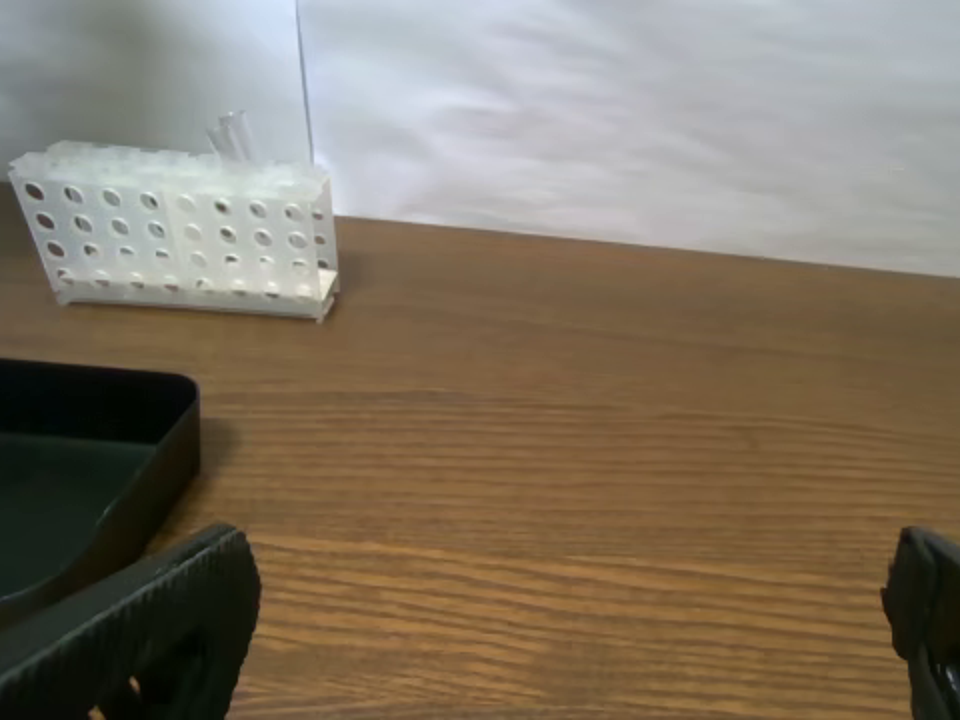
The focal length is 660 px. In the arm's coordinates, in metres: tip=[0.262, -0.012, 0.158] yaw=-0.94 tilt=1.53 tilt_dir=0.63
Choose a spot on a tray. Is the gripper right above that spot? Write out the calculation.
Tray: pixel (169, 445)
Spot straight below the gripper: below the picture
Offset right in the picture ~ -0.169 m
Offset up in the picture ~ 0.157 m
Picture right, in the arm's axes = (cos(yaw), sin(yaw)) = (cos(-0.94), sin(-0.94)) = (0.590, -0.808)
Picture up, in the arm's axes = (-sin(yaw), cos(yaw)) = (0.808, 0.590)
Move = offset right * picture right + offset up * picture up = -0.169 * (0.590, -0.808) + 0.157 * (0.808, 0.590) = (0.027, 0.229) m
Target = tip + move = (0.262, -0.012) + (0.027, 0.229) = (0.289, 0.217) m
Length of the move = sqrt(0.027**2 + 0.229**2) = 0.231 m
Lined up (within 0.02 m)? 0.231 >= 0.02, so no
